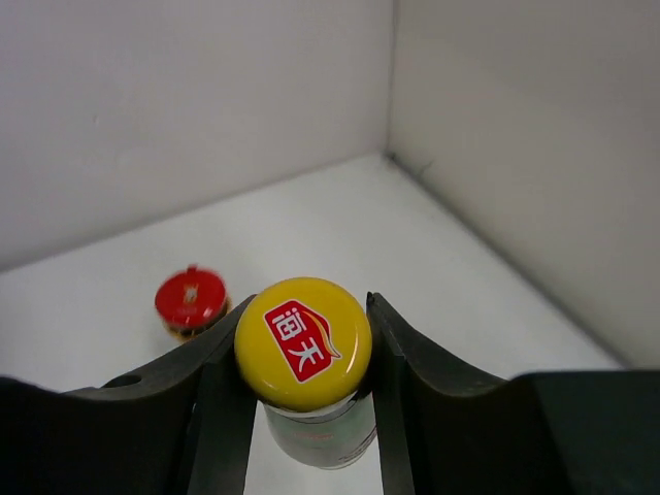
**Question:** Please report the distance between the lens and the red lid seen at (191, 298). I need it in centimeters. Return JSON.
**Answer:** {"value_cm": 38}

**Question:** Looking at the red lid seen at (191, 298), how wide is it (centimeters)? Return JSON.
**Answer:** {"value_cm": 7}

